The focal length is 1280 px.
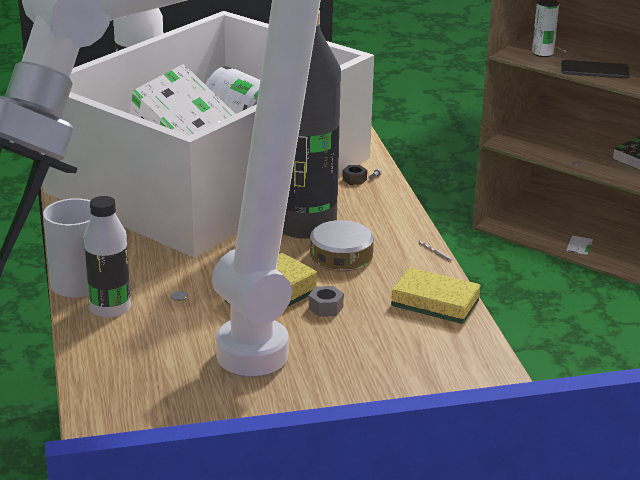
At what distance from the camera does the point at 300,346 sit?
152.8cm

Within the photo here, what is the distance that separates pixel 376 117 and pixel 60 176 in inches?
87.42

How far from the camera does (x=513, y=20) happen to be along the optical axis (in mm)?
3153

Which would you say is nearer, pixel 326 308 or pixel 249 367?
pixel 249 367

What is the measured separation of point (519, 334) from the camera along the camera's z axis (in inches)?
114.62

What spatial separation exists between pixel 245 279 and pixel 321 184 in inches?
13.23

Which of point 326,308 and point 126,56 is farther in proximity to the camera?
point 126,56

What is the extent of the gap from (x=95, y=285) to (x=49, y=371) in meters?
1.26

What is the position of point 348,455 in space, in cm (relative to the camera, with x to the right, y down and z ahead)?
(2.5, 19.2, 113.6)

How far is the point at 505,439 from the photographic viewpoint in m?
1.17

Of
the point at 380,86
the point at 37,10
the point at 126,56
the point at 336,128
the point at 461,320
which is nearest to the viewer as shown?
the point at 37,10

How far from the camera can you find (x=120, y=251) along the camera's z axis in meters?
1.54

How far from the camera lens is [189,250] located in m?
1.71

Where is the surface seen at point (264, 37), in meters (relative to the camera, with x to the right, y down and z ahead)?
(-0.087, -0.318, 2.007)

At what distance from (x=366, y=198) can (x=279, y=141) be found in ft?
1.70

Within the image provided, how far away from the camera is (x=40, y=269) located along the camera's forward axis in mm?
3126

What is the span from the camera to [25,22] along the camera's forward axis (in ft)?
7.28
